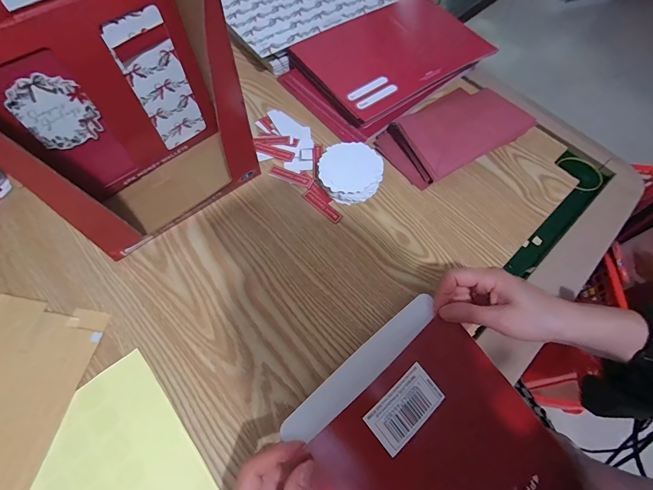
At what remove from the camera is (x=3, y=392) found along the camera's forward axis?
301 millimetres

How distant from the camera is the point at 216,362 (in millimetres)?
323

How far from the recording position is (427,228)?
0.393 meters

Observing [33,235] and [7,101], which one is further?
[33,235]

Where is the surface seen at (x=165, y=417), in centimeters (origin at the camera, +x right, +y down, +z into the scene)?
(-14.9, 16.0, 30.1)

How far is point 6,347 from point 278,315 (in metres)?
0.262

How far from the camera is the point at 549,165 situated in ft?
1.418

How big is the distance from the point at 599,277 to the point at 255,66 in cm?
67.5

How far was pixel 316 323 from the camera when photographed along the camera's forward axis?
1.125ft

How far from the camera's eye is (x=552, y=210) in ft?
1.323

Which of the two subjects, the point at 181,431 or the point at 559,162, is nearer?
the point at 181,431

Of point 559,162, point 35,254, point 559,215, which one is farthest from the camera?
point 559,162

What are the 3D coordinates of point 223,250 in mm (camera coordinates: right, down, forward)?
(-119, 6, 377)

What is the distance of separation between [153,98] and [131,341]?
25.6 centimetres

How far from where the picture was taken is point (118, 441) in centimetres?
29.3

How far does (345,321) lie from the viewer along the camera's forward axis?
344 mm

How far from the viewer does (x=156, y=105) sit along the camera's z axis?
0.361 m

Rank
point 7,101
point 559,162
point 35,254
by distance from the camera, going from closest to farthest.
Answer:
point 7,101 → point 35,254 → point 559,162

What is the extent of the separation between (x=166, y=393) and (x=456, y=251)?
0.340 m

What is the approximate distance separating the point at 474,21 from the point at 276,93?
1.825 m

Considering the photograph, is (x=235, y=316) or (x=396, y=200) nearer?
(x=235, y=316)

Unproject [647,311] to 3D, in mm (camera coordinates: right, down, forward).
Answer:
(275, 57, 273)

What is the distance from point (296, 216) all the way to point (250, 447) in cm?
24.5
